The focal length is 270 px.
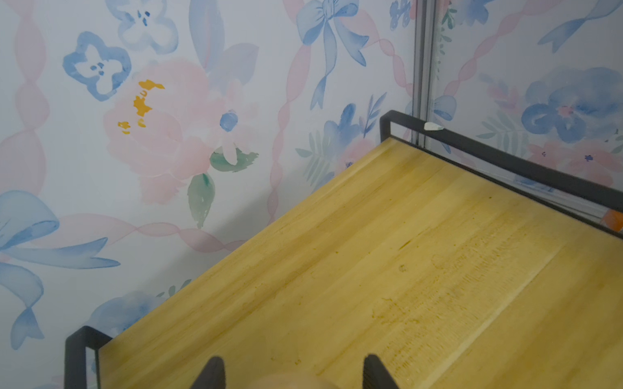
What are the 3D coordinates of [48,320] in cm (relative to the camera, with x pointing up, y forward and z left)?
(-16.1, 33.6, 36.1)

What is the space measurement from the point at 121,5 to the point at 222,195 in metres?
0.258

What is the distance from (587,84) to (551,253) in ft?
1.719

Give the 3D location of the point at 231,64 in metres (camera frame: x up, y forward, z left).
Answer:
(0.174, 0.398, 0.117)

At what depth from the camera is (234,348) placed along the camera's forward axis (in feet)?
0.525

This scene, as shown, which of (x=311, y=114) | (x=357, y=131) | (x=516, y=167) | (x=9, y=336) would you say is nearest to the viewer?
(x=516, y=167)

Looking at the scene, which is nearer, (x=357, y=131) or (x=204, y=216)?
(x=204, y=216)

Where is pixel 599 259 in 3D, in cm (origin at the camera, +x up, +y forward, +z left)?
(-3.3, 15.5, -15.2)

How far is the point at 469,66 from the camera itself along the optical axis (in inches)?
24.97

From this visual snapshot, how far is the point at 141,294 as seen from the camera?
41.7 centimetres

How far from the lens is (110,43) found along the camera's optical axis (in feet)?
0.984

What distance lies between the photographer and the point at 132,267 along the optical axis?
39.2cm

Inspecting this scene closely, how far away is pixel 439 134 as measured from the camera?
0.214 m

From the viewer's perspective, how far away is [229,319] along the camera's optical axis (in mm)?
174

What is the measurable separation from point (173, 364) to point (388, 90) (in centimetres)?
64.9

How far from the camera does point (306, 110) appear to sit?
1.699 feet

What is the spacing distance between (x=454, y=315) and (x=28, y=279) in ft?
1.514

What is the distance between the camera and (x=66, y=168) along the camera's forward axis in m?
0.304

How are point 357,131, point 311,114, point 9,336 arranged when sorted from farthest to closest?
1. point 357,131
2. point 311,114
3. point 9,336

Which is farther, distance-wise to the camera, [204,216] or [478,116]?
[478,116]

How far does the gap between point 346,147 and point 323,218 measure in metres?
0.439

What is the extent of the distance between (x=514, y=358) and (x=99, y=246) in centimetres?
44.8
